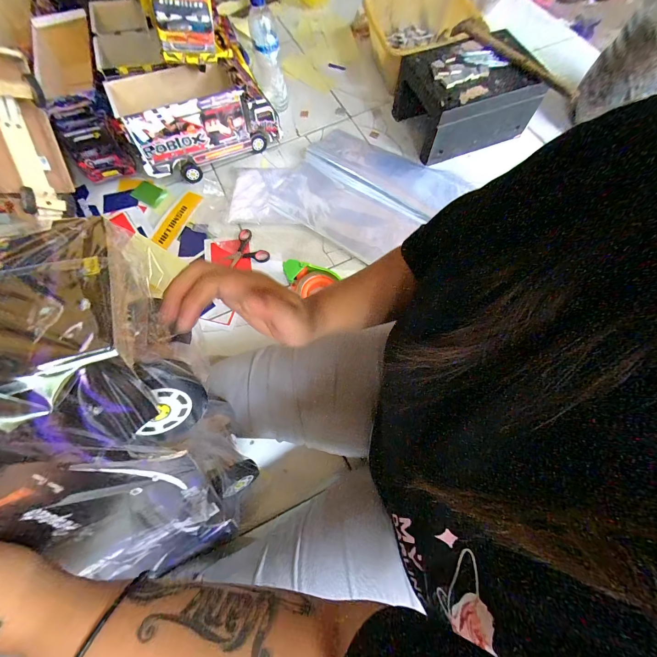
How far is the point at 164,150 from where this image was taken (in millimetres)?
632

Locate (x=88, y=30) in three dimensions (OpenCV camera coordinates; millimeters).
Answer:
(-544, -675, 664)

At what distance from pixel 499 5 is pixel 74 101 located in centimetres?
131.3

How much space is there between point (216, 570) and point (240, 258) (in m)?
0.56

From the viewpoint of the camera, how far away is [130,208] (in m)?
0.72

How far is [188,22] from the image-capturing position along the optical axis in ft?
1.75

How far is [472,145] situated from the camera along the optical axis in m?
0.74

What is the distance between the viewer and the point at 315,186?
69.9 centimetres

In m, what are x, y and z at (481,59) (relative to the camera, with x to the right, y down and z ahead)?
(0.352, -0.620, 0.674)

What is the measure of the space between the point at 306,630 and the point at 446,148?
88.0cm

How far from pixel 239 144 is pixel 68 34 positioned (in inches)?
17.50

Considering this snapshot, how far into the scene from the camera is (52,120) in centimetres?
60.3

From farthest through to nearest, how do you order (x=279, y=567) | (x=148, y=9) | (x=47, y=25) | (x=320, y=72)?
(x=320, y=72), (x=47, y=25), (x=148, y=9), (x=279, y=567)

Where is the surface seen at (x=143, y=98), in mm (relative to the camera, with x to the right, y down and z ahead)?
(-401, -497, 633)

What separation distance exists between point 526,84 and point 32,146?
105.7cm

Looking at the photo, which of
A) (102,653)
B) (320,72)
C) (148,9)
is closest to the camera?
(102,653)

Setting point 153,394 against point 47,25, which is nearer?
point 153,394

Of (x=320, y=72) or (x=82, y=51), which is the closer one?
(x=82, y=51)

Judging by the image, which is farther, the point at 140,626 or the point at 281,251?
the point at 281,251

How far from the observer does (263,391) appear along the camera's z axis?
1.394 ft

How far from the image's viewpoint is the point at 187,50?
0.55m

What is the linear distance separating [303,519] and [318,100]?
3.258ft

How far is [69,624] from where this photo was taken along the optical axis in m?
0.18
